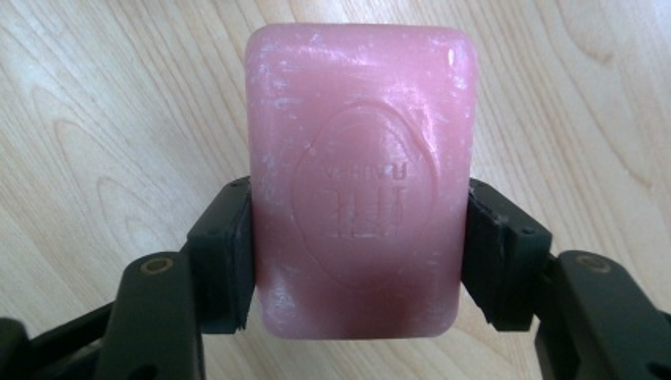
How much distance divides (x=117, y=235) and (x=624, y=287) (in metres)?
0.182

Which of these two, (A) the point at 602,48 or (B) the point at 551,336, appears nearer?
(B) the point at 551,336

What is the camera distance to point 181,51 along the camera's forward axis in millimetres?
141

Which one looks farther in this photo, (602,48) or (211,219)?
(602,48)

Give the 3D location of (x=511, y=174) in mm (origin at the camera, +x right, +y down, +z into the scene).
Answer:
(79, -6, 152)

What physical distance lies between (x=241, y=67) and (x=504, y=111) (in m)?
0.112

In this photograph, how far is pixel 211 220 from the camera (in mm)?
71

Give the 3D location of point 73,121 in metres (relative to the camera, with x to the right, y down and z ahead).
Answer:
(-0.113, -0.030, 0.147)

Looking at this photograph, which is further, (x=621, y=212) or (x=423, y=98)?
(x=621, y=212)

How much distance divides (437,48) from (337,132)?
25 mm

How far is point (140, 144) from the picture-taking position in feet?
0.493

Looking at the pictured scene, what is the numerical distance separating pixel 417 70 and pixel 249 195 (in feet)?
0.153

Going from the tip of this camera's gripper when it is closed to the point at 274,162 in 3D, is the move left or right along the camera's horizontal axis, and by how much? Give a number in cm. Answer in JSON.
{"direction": "left", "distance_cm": 2.1}

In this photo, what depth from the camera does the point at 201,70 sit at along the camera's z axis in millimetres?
142

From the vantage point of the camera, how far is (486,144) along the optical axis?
149 millimetres

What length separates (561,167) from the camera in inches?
5.99

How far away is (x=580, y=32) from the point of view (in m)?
0.141

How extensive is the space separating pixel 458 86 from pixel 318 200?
0.118ft

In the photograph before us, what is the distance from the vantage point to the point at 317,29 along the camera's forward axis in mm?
66

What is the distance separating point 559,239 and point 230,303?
0.155 m

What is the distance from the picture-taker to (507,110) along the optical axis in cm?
14.7

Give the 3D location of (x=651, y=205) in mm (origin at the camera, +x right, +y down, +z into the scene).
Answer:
(145, 7, 157)

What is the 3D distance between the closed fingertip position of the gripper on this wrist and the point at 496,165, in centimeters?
7.5

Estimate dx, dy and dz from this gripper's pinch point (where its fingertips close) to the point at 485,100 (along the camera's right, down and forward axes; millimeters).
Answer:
(55, -44, 33)

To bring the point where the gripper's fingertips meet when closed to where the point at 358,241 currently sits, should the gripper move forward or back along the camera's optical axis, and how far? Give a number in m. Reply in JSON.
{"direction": "back", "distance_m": 0.038}
